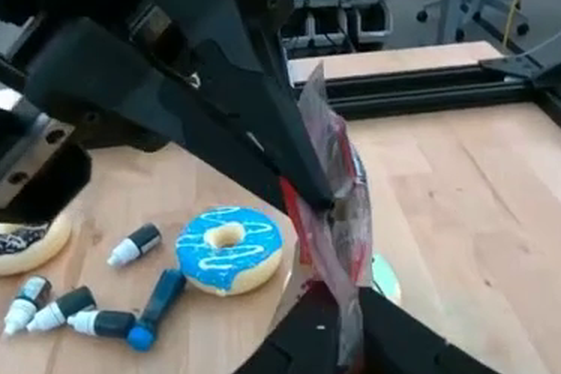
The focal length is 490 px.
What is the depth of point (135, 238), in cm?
40.6
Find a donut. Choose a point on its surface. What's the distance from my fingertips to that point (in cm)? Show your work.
Where the fingertips would meet: pixel (338, 300), depth ≈ 10.9 cm
Donut: pixel (230, 242), depth ≈ 38.5 cm
Forward = object depth − fingertip depth = 38.5 − 10.9 = 27.6 cm
Right of the fingertips ≈ -5.9 cm
Down from the fingertips ≈ 0.1 cm
Straight-line distance = √(forward² + right² + down²) = √(27.6² + (-5.9)² + 0.1²) = 28.2 cm
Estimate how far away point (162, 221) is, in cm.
44.8
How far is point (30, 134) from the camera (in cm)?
15.3
